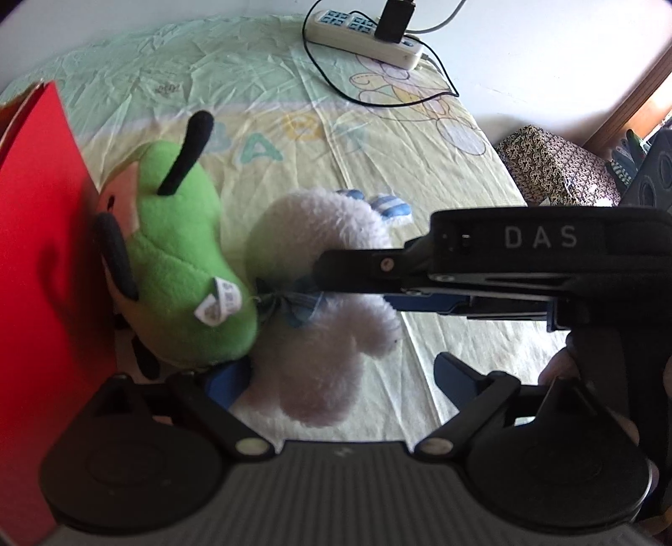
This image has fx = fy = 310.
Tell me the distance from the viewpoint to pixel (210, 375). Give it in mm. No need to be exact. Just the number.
101
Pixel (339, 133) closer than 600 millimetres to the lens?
Yep
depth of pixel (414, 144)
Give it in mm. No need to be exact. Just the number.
288
